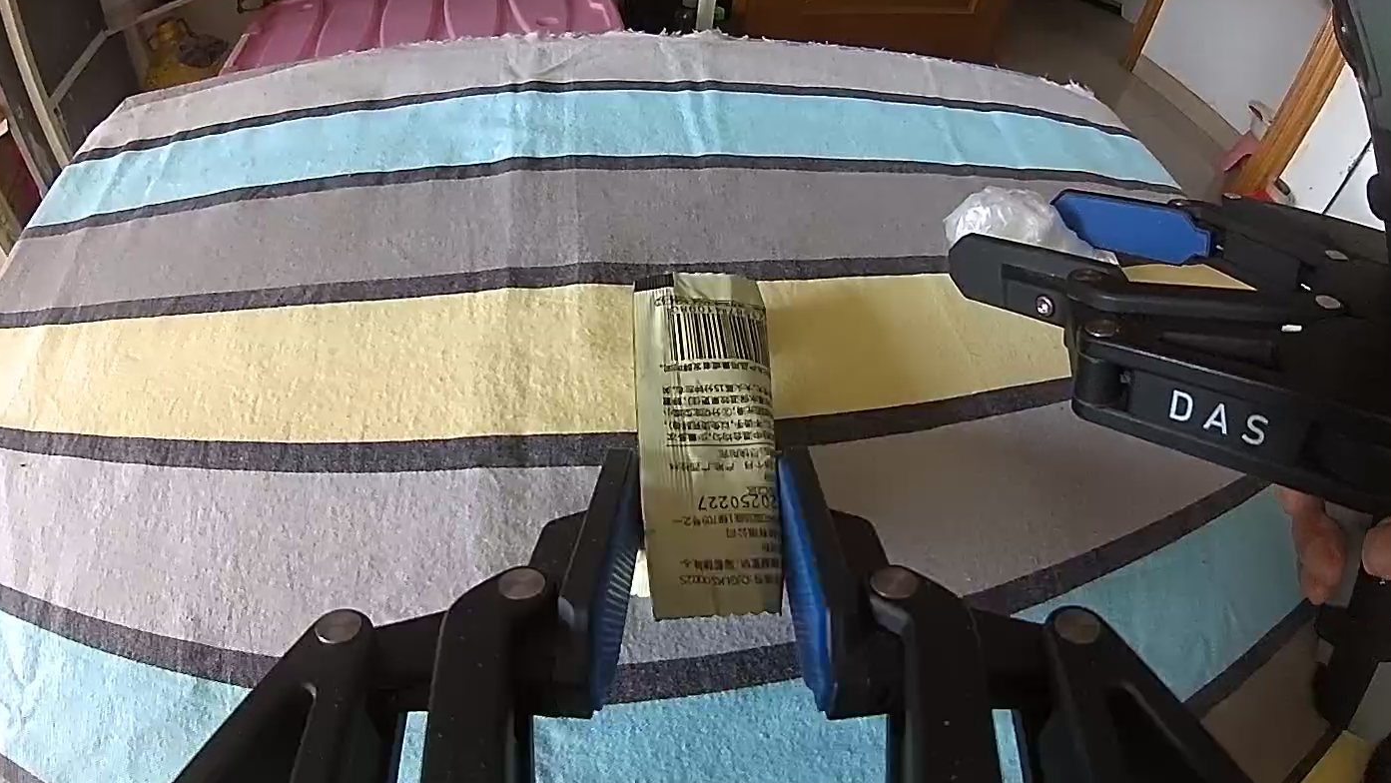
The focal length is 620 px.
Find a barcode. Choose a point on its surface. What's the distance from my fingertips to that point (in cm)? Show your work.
Where the fingertips would meet: at (711, 467), depth ≈ 13.1 cm
Barcode: at (704, 332), depth ≈ 12.8 cm
Forward = object depth - fingertip depth = 12.8 - 13.1 = -0.3 cm
Right of the fingertips ≈ -0.1 cm
Down from the fingertips ≈ -3.0 cm
Total distance = sqrt(forward^2 + right^2 + down^2) = sqrt((-0.3)^2 + (-0.1)^2 + (-3.0)^2) = 3.0 cm
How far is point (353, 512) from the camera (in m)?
0.11
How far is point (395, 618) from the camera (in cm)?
9.9
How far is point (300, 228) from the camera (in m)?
0.16
